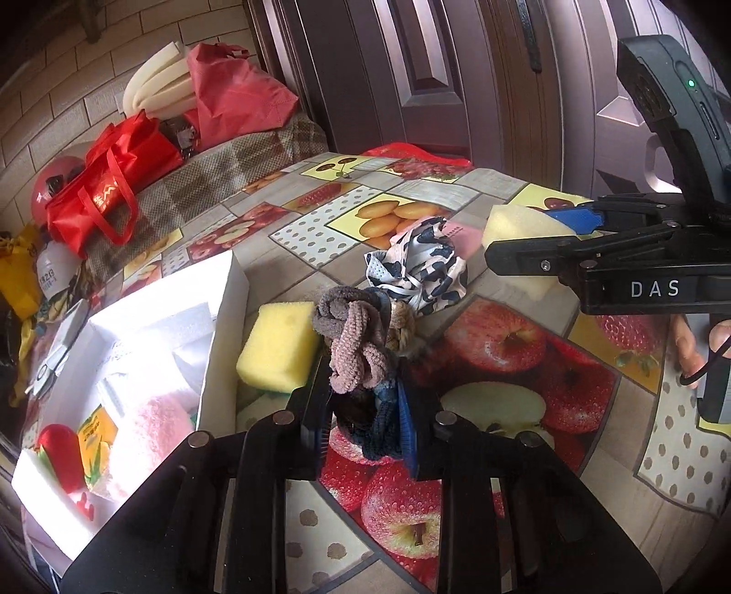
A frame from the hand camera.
camera range to the spot at (171, 437) ... 10.7 cm
nearer of the spot at (316, 251) and the spot at (310, 143) ... the spot at (316, 251)
3D dist the spot at (312, 167) to the spot at (322, 305) ... 53.3 cm
the spot at (322, 305) vs the spot at (486, 397) farther ... the spot at (486, 397)
range to the spot at (564, 188) ... 38.5 cm
3D distance between the spot at (486, 397) and the spot at (564, 188) ... 46.8 cm
